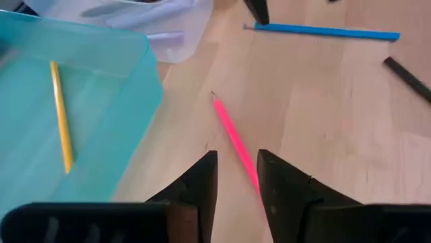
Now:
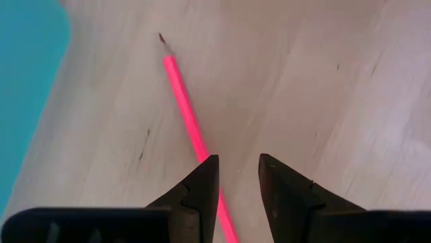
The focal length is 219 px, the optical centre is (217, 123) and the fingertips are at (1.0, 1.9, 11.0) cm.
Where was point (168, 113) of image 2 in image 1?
[219, 133]
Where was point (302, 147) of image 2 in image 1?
[316, 147]
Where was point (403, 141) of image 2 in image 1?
[396, 134]
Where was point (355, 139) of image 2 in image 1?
[357, 136]
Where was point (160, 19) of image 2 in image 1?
[212, 84]
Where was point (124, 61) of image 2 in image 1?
[192, 107]
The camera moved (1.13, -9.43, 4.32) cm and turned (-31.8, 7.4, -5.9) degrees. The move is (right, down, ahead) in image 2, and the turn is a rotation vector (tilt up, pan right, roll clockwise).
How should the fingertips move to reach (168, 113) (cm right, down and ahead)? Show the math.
In image 1: (219, 133)
Lens distortion: small
Without the rotation = (219, 133) rotated by (31.8, -7.4, 5.9) degrees = (194, -1)
Shift in y = -1 - 113 = -114 px
Pixels from centre = -1 - 123 = -124 px
Depth = (focal length * move down - pixels from centre * move ahead) / shift = (219 * (-9.43) - (-124) * 4.32) / (-114) = (-2065.17 - (-535.68)) / (-114) = -1529.49 / (-114) = 13.4 cm
Right of the camera = (x - centre x) * depth / focal length = (168 - 217) * 13.4 / 219 = -3.0 cm
Down from the camera = (y - centre y) * depth / focal length = (113 - 123) * 13.4 / 219 = -0.6 cm
From the fingertips = (right, down, depth) - fingertips = (-3.0, -0.6, 13.4) - (1.0, 1.9, 11.0) = (-4.0, -2.5, 2.4) cm
If I closed now, would that point be between the fingertips? no
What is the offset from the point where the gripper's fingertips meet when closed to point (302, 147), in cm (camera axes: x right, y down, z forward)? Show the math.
In image 1: (316, 147)
Lens distortion: small
Without the rotation = (316, 147) rotated by (31.8, -7.4, 5.9) degrees = (293, 30)
Shift in y = 30 - 147 = -117 px
Pixels from centre = 30 - 123 = -93 px
Depth = (focal length * move down - pixels from centre * move ahead) / shift = (219 * (-9.43) - (-93) * 4.32) / (-117) = (-2065.17 - (-401.76)) / (-117) = -1663.41 / (-117) = 14.2 cm
Right of the camera = (x - centre x) * depth / focal length = (302 - 217) * 14.2 / 219 = 5.5 cm
Down from the camera = (y - centre y) * depth / focal length = (147 - 123) * 14.2 / 219 = 1.6 cm
From the fingertips = (right, down, depth) - fingertips = (5.5, 1.6, 14.2) - (1.0, 1.9, 11.0) = (4.5, -0.3, 3.2) cm
If I closed now, would that point be between the fingertips? no
